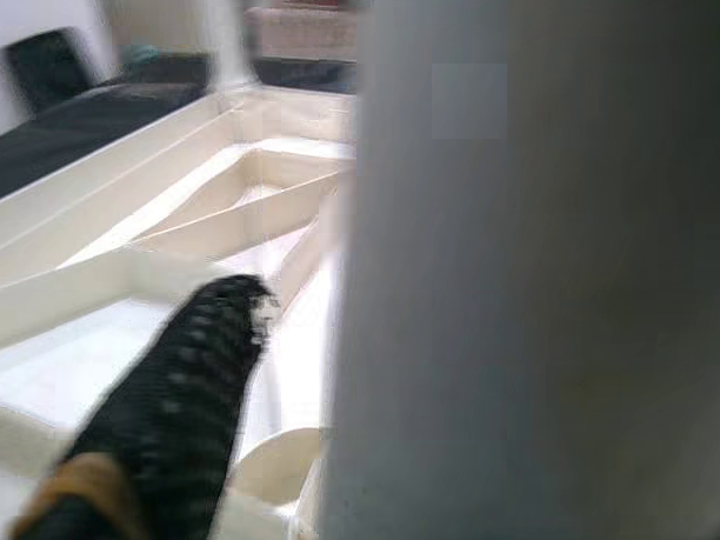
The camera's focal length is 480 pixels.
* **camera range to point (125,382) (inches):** 2.7
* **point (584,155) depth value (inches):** 1.6
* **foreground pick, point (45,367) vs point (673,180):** point (673,180)
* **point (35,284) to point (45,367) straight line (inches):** 1.8
